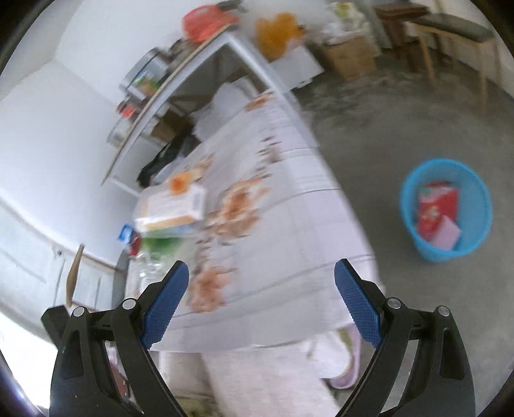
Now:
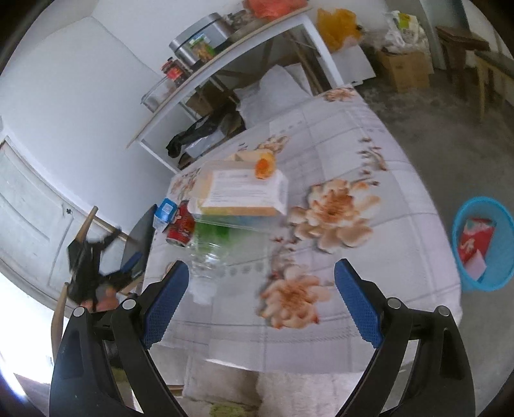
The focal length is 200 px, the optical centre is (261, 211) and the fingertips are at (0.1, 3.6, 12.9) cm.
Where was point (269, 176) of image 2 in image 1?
[185, 191]
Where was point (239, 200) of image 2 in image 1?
[166, 215]
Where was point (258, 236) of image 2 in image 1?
[189, 242]
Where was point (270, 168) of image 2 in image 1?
[185, 184]
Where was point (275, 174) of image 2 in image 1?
[190, 188]
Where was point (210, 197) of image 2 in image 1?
[148, 216]
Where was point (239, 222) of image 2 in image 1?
[171, 233]
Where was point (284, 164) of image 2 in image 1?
[210, 176]
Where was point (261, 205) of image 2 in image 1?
[179, 215]
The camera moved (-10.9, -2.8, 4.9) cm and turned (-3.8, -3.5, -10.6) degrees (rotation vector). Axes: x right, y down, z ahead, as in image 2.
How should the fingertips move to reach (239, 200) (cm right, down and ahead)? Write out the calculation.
In image 1: (166, 215)
Lens distortion: too large to triangulate
Estimated depth ≈ 26.1 cm
Right of the camera = (x − centre x) × depth ÷ focal length = (239 − 261) × 26.1 ÷ 200 = -2.9 cm
Down from the camera = (y − centre y) × depth ÷ focal length = (200 − 211) × 26.1 ÷ 200 = -1.4 cm
From the fingertips = (right, down, depth) − fingertips = (-2.9, -1.4, 26.1) − (0.1, 3.6, 12.9) = (-3.0, -5.0, 13.2) cm
Between the fingers? no
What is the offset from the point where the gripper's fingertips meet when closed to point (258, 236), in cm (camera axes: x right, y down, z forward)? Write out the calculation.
In image 1: (189, 242)
Lens distortion: too large to triangulate
Estimated depth ≈ 29.7 cm
Right of the camera ≈ -0.4 cm
Down from the camera ≈ 3.9 cm
From the fingertips = (right, down, depth) − fingertips = (-0.4, 3.9, 29.7) − (0.1, 3.6, 12.9) = (-0.5, 0.3, 16.8) cm
Between the fingers? no
